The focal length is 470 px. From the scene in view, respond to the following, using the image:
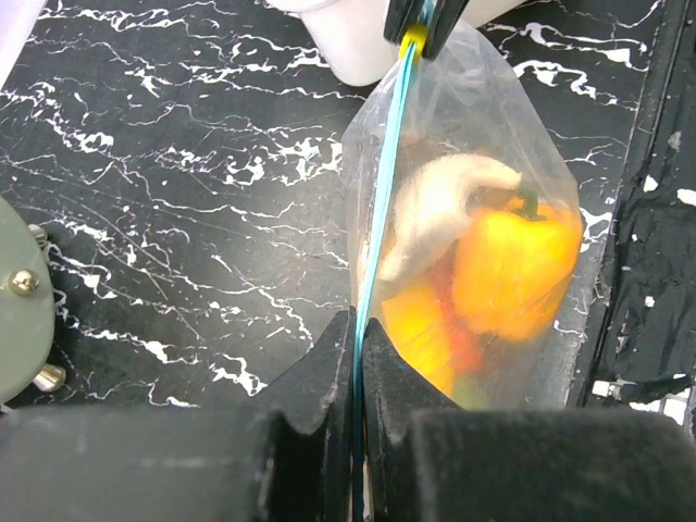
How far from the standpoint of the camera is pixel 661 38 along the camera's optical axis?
1.275 feet

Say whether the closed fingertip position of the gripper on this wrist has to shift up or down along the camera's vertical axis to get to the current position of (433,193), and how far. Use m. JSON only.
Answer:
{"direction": "up", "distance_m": 0.054}

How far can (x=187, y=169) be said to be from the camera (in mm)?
480

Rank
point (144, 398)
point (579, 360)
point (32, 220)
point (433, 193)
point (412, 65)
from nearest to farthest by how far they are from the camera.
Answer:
point (412, 65), point (433, 193), point (579, 360), point (144, 398), point (32, 220)

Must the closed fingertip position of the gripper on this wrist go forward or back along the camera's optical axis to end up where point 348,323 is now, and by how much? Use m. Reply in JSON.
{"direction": "back", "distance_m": 0.020}

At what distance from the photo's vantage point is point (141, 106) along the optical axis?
1.702 ft

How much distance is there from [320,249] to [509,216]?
196mm

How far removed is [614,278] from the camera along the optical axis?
1.152ft

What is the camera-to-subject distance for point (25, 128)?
0.56 meters

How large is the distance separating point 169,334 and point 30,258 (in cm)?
15.2

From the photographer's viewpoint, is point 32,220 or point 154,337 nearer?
point 154,337

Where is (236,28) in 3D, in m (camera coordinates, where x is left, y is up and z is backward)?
(0.120, 0.252, -0.514)

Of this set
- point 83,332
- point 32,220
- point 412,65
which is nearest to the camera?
point 412,65

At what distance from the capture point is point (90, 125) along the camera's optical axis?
531 mm

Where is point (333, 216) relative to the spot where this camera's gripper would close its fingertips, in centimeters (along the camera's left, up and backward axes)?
(1.6, 6.0, -27.5)

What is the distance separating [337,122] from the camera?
17.64 inches

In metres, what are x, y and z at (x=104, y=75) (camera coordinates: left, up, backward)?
(0.278, 0.213, -0.546)

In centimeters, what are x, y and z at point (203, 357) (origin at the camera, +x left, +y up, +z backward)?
(12.7, -8.5, -42.0)

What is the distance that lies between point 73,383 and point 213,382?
0.15 m

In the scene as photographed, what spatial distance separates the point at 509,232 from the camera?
0.26m

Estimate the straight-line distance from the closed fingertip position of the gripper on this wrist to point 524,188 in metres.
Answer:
0.17

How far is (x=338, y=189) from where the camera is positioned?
1.409 ft

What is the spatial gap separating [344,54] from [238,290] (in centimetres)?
22.3

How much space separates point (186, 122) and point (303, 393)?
0.47 metres

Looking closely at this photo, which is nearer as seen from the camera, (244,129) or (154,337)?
(154,337)

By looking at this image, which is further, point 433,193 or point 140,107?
point 140,107

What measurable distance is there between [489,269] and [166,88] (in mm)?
424
